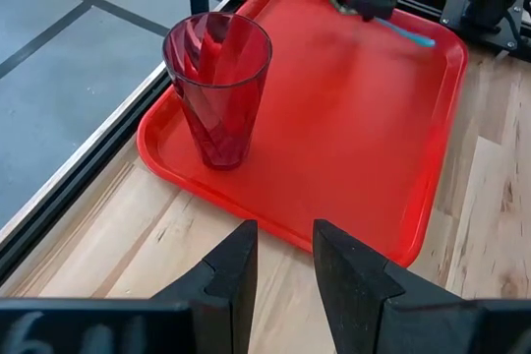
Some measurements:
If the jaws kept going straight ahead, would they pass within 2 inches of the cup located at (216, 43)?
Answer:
No
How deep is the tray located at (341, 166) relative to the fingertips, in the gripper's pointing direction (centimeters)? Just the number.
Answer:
29.0
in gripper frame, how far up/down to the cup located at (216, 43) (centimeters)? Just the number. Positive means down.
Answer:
-7.4
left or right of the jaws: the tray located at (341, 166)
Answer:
right
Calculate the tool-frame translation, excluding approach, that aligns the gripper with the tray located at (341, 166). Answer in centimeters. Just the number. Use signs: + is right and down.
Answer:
9.3, 6.7
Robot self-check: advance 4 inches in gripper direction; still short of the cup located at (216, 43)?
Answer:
Yes
